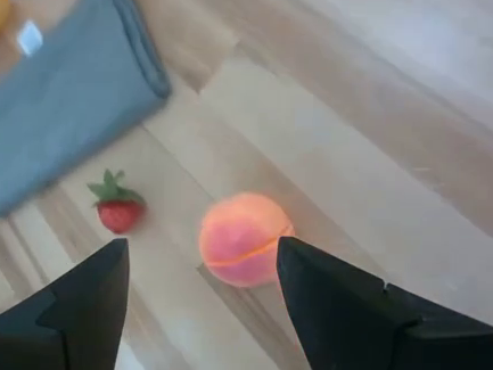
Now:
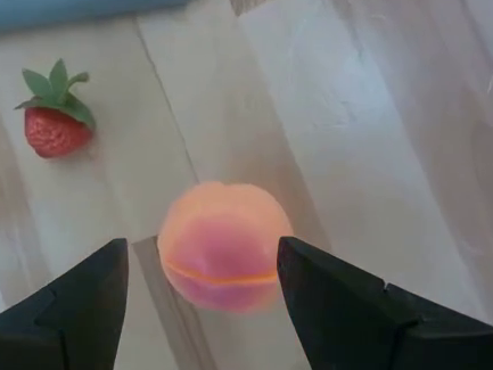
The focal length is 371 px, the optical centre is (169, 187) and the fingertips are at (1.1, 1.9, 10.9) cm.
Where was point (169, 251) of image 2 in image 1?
[205, 253]
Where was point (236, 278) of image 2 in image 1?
[247, 253]
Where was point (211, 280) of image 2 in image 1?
[232, 261]
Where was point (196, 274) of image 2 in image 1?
[224, 261]
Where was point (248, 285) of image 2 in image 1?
[256, 254]
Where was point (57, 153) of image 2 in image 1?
[125, 227]
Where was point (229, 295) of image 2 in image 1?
[246, 266]
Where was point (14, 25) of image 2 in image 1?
[74, 161]
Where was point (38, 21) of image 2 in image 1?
[86, 152]
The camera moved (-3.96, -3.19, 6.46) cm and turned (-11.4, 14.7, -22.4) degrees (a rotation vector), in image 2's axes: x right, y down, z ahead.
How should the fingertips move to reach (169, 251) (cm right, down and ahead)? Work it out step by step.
Same point in image 1: (205, 253)
Lens distortion: small
Corrected for the turn = (205, 253) rotated by (11.4, -14.7, 22.4) degrees = (98, 170)
Shift in y = 170 - 251 = -81 px
Pixels from centre = 170 - 187 = -17 px
Depth = (focal length * move down - pixels from centre * move ahead) / shift = (371 * (-3.19) - (-17) * 6.46) / (-81) = (-1183.49 - (-109.82)) / (-81) = -1073.67 / (-81) = 13.3 cm
Right of the camera = (x - centre x) * depth / focal length = (169 - 169) * 13.3 / 371 = 0.0 cm
Down from the camera = (y - centre y) * depth / focal length = (251 - 187) * 13.3 / 371 = 2.3 cm
Offset = (right, down, depth) - fingertips = (0.0, 2.3, 13.3) - (1.1, 1.9, 10.9) = (-1.1, 0.4, 2.4) cm
Between the fingers? no
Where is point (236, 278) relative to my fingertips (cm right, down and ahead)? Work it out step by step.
Same point in image 1: (247, 253)
Lens distortion: small
Corrected for the turn = (247, 253) rotated by (11.4, -14.7, 22.4) degrees = (136, 185)
Shift in x = 136 - 236 = -100 px
Pixels from centre = 136 - 169 = -33 px
Depth = (focal length * move right - pixels from centre * move ahead) / shift = (371 * (-3.96) - (-33) * 6.46) / (-100) = (-1469.16 - (-213.18)) / (-100) = -1255.98 / (-100) = 12.6 cm
Right of the camera = (x - centre x) * depth / focal length = (236 - 169) * 12.6 / 371 = 2.3 cm
Down from the camera = (y - centre y) * depth / focal length = (278 - 187) * 12.6 / 371 = 3.1 cm
Offset = (right, down, depth) - fingertips = (2.3, 3.1, 12.6) - (1.1, 1.9, 10.9) = (1.2, 1.2, 1.7) cm
Between the fingers? maybe
